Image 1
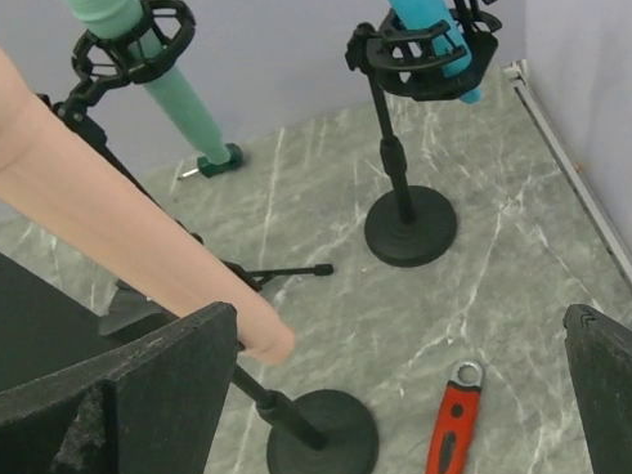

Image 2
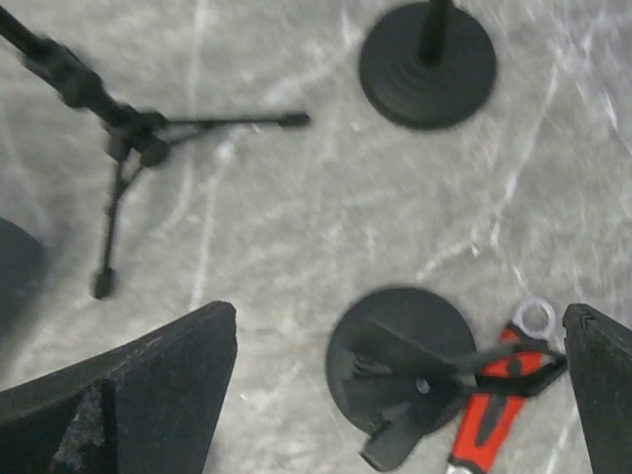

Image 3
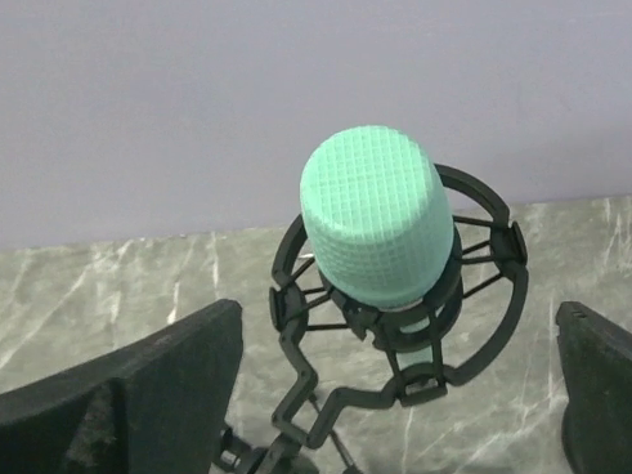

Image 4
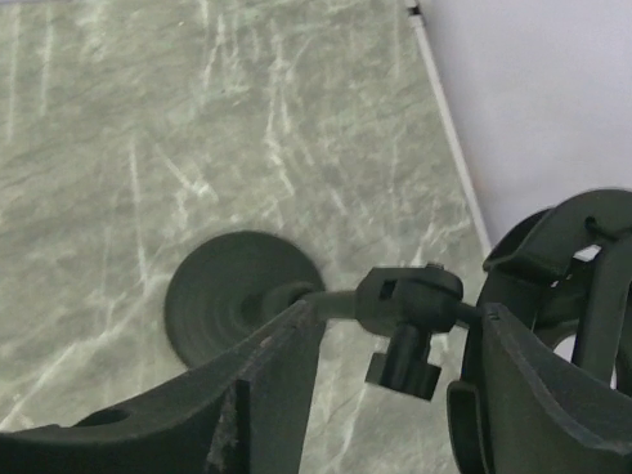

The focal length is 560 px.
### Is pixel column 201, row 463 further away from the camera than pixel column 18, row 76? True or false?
False.

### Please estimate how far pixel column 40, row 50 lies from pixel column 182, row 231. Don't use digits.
Fourteen centimetres.

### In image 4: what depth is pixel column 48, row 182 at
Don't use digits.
Thirty-nine centimetres.

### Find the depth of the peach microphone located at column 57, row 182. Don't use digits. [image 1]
Twenty-one centimetres.

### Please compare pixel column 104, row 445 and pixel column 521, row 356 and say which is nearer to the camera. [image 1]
Pixel column 104, row 445.

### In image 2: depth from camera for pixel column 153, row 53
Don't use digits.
Forty-seven centimetres.

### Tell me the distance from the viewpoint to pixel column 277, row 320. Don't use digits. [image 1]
Thirty-one centimetres.

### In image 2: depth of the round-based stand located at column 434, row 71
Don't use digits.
Forty-three centimetres.

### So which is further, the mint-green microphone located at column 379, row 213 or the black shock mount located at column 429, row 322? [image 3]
The black shock mount.

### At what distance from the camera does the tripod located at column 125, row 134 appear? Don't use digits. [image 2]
Thirty-nine centimetres.

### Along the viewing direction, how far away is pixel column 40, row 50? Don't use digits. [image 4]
Thirty-nine centimetres.

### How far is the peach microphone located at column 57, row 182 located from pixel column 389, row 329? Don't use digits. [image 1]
Forty-four centimetres.

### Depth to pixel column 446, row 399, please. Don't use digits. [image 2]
Thirty-eight centimetres.

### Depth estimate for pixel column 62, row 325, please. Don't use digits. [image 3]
Fifty-nine centimetres.

